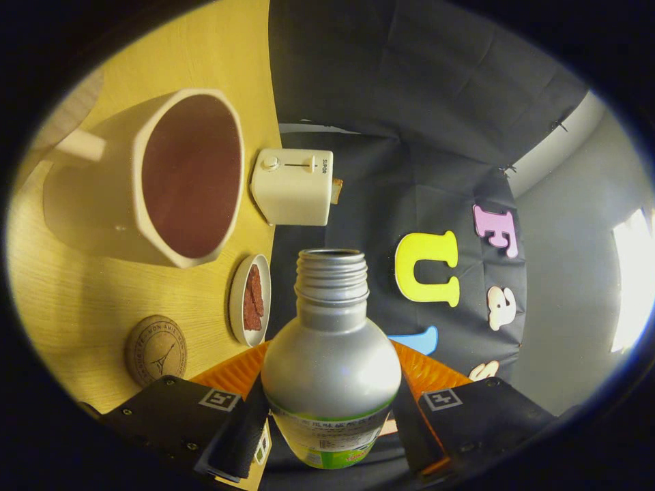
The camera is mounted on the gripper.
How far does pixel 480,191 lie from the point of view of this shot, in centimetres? 94.7 centimetres.
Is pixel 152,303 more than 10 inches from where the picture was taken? No.
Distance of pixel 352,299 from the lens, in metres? 0.083 metres.
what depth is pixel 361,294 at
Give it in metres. 0.086 metres.
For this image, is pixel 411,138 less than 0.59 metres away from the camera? No.
